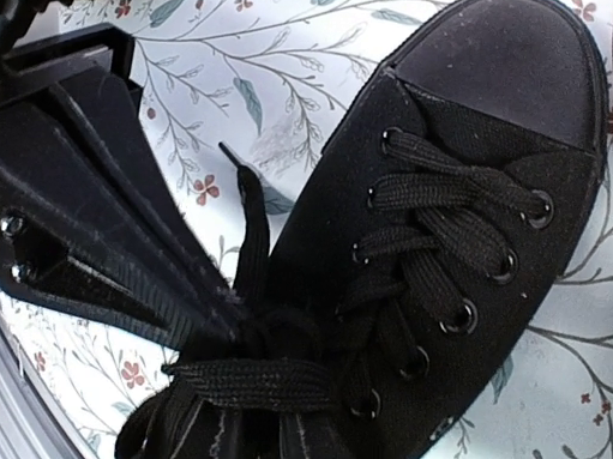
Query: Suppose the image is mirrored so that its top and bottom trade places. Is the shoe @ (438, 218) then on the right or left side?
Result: right
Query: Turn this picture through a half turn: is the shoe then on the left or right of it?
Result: left
